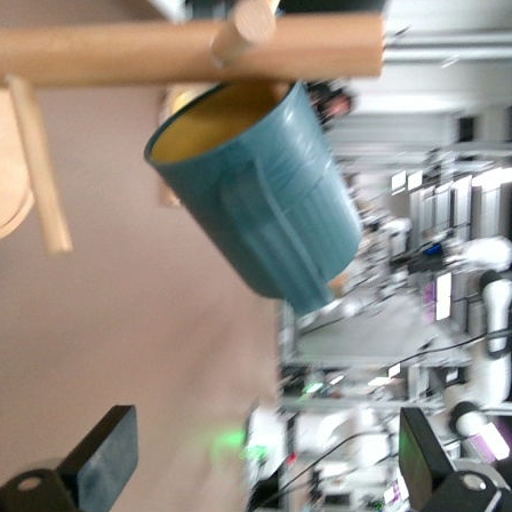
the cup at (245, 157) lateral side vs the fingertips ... left
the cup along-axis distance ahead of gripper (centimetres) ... 2.7
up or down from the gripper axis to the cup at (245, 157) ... up
